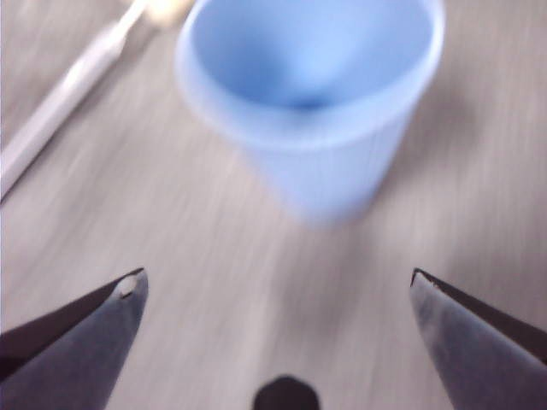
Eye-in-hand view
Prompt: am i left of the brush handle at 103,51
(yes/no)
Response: no

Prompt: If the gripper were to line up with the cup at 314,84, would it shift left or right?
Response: right

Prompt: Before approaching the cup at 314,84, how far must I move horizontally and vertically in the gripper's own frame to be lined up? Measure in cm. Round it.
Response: right 2 cm, up 6 cm

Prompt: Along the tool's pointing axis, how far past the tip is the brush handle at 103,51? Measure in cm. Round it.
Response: approximately 18 cm

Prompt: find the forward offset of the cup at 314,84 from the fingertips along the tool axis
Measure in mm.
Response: approximately 79 mm

